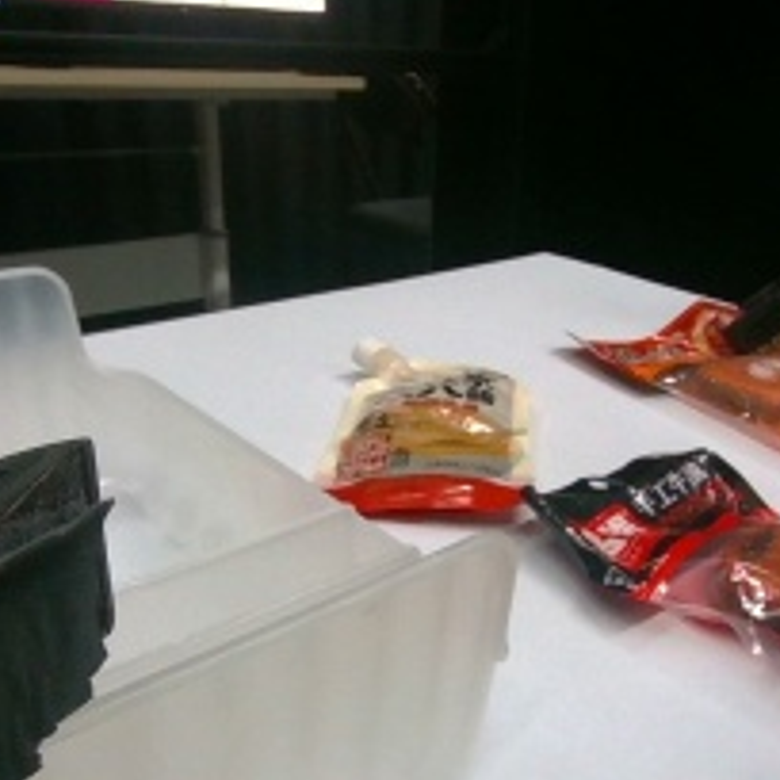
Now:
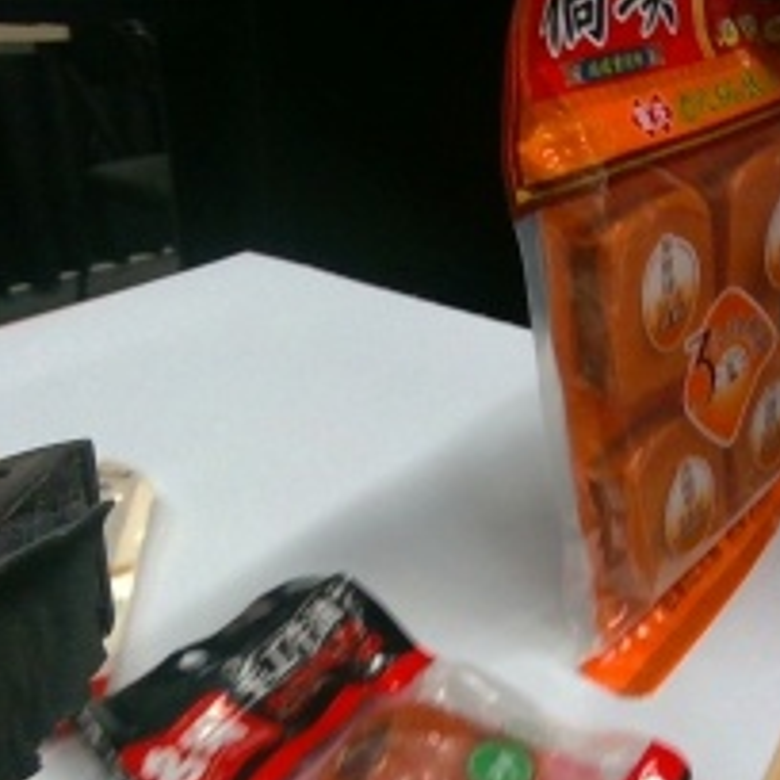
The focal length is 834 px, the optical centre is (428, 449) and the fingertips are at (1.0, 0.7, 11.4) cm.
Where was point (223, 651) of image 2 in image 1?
[620, 483]
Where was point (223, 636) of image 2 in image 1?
[617, 472]
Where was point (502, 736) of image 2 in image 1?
out of view
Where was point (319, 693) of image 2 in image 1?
[704, 513]
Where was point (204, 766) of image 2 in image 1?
[624, 542]
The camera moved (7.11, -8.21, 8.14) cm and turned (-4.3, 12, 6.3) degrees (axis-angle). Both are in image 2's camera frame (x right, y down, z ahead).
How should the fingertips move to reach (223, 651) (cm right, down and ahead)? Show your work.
Same point in image 1: (620, 483)
Lens distortion: small
With the camera's turn undone = (620, 483) rotated by (4.3, -12, -6.3) degrees = (441, 409)
Disparity in y = 409 - 651 = -242 px
Pixels from centre = 409 - 449 = -40 px
Depth = (focal length * move down - pixels from centre * move ahead) / disparity = (834 * (-8.21) - (-40) * 8.14) / (-242) = (-6847.14 - (-325.6)) / (-242) = -6521.54 / (-242) = 26.9 cm
Right of the camera = (x - centre x) * depth / focal length = (223 - 428) * 26.9 / 834 = -6.6 cm
Down from the camera = (y - centre y) * depth / focal length = (651 - 449) * 26.9 / 834 = 6.5 cm
Offset = (right, down, depth) - fingertips = (-6.6, 6.5, 26.9) - (1.0, 0.7, 11.4) = (-7.6, 5.8, 15.5) cm
Between the fingers? no
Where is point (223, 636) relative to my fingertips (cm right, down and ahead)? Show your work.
Same point in image 1: (617, 472)
Lens distortion: small
With the camera's turn undone = (617, 472) rotated by (4.3, -12, -6.3) degrees = (438, 399)
Disparity in y = 399 - 636 = -237 px
Pixels from centre = 399 - 449 = -50 px
Depth = (focal length * move down - pixels from centre * move ahead) / disparity = (834 * (-8.21) - (-50) * 8.14) / (-237) = (-6847.14 - (-407)) / (-237) = -6440.14 / (-237) = 27.2 cm
Right of the camera = (x - centre x) * depth / focal length = (223 - 428) * 27.2 / 834 = -6.7 cm
Down from the camera = (y - centre y) * depth / focal length = (636 - 449) * 27.2 / 834 = 6.1 cm
Offset = (right, down, depth) - fingertips = (-6.7, 6.1, 27.2) - (1.0, 0.7, 11.4) = (-7.7, 5.4, 15.8) cm
Between the fingers? no
